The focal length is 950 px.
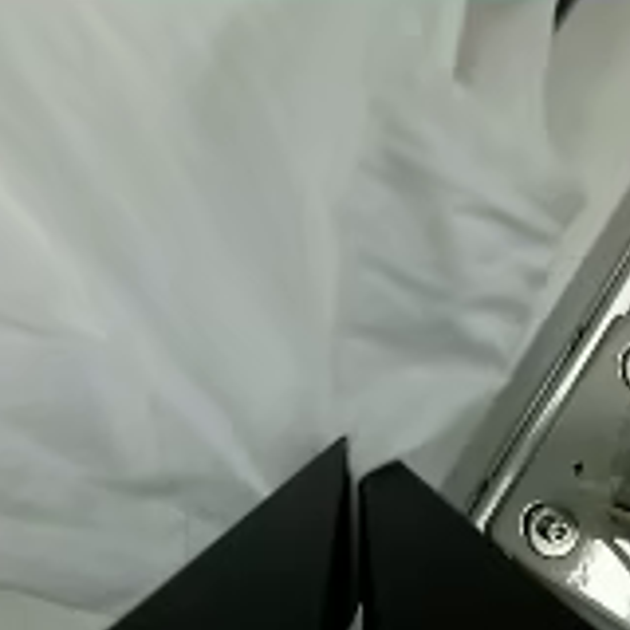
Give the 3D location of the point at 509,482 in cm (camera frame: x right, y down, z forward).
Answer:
(7.2, 6.2, 34.9)

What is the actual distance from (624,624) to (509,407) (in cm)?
9.0

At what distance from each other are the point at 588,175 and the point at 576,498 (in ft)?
0.407

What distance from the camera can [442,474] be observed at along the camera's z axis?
0.352 meters

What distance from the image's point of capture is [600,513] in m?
0.347

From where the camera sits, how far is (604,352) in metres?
0.356

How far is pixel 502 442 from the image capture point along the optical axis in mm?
356

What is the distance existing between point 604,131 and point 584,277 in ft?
0.191

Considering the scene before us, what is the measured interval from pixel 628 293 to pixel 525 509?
93 mm

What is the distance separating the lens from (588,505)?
13.65 inches

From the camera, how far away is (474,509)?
1.142 feet

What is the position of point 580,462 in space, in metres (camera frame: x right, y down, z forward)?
(0.099, 0.055, 0.350)

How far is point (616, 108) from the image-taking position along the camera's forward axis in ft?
1.221

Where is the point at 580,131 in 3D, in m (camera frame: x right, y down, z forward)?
(0.104, -0.072, 0.369)

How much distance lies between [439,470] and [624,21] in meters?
0.192

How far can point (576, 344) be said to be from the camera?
36.2 centimetres

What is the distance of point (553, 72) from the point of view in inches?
14.53

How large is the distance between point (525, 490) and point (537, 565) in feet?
0.090
